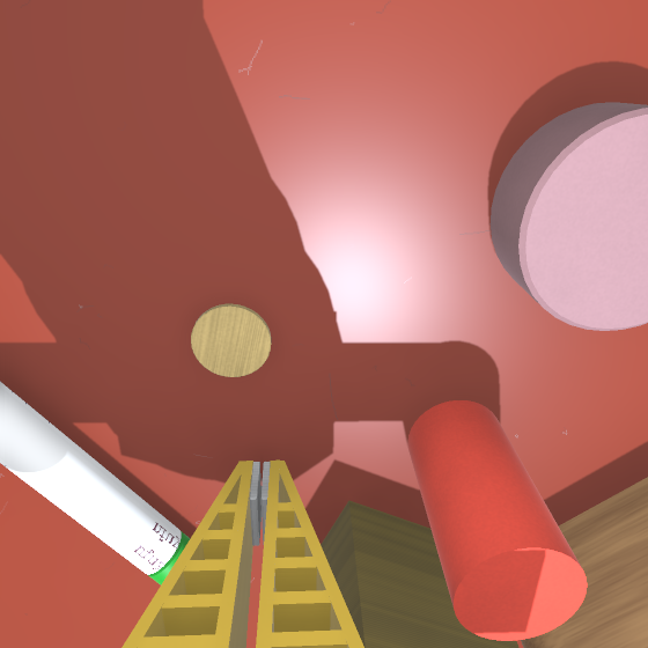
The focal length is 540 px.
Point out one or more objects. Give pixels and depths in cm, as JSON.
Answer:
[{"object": "marker", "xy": [86, 488], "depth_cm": 14.4}, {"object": "coin", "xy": [230, 340], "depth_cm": 13.8}, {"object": "cylinder", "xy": [492, 527], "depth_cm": 11.0}, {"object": "cube", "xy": [395, 582], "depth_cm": 14.4}]

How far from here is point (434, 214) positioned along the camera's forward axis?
0.128 m

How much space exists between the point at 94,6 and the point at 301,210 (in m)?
0.058

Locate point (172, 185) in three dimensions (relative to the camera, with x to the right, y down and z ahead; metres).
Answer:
(-0.035, -0.032, 0.123)

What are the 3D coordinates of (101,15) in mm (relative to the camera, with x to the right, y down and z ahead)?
(-45, -63, 109)

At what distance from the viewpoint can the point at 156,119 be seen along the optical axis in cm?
11.7

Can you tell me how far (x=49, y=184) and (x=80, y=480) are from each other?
3.01 inches

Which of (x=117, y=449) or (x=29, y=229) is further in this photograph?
(x=117, y=449)

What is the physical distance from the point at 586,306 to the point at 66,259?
4.76 inches

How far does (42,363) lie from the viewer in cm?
14.1

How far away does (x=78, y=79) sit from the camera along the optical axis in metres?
0.113

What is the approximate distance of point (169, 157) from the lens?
12.1 centimetres

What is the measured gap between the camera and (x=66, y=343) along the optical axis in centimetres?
13.9

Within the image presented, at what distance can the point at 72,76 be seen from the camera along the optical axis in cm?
11.3

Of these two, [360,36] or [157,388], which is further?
[157,388]

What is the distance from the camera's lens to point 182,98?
116 millimetres

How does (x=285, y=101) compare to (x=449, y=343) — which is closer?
(x=285, y=101)

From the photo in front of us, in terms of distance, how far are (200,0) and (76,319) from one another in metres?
0.080
